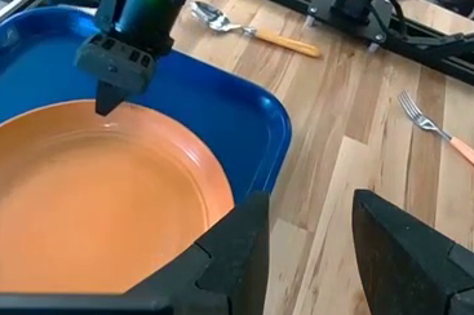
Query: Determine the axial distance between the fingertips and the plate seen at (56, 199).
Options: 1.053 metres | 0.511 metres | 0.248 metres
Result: 0.248 metres
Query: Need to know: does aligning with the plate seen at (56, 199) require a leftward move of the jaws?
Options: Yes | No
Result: Yes
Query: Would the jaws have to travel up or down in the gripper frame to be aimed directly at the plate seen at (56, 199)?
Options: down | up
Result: down
